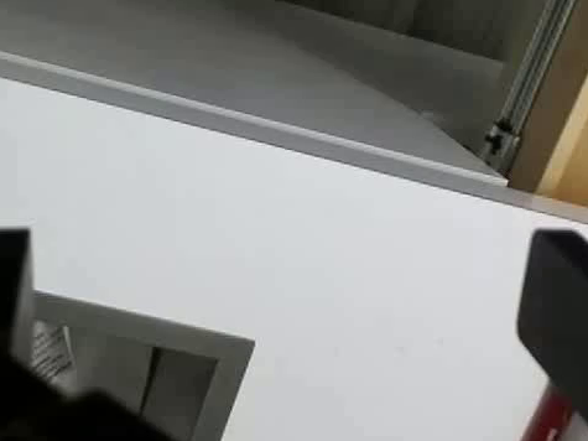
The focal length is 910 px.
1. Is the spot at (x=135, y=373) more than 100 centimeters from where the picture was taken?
No.
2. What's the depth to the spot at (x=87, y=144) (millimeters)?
About 485 millimeters.
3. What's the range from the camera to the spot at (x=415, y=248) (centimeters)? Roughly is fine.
About 55 centimeters.
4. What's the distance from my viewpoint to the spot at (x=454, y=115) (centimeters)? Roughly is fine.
About 77 centimeters.
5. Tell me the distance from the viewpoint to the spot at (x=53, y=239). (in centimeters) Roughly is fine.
About 50 centimeters.
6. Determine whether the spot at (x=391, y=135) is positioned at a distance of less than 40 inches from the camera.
Yes.
